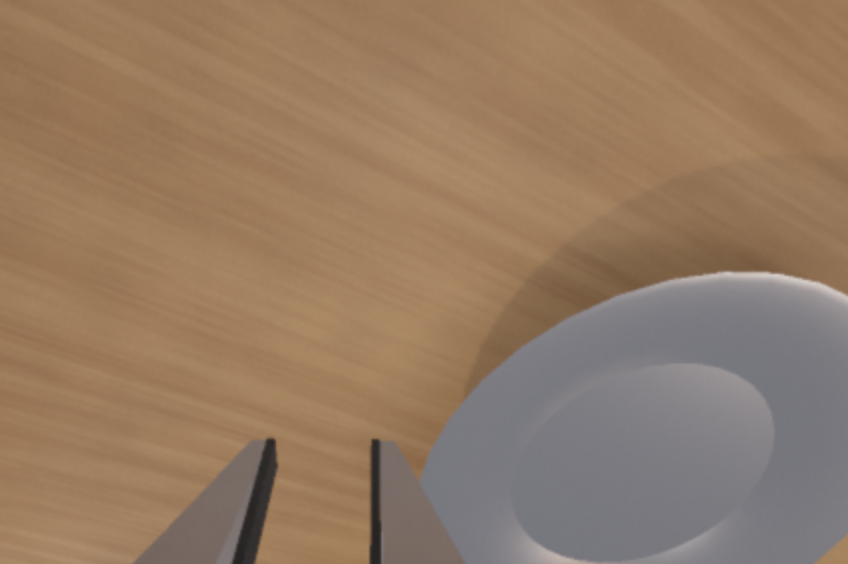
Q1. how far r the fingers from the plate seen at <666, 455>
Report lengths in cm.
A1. 14.9 cm.

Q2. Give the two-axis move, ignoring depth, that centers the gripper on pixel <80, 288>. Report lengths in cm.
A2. Left: 7.5 cm, up: 1.5 cm.

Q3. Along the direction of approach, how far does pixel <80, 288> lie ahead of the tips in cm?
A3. 5.4 cm.

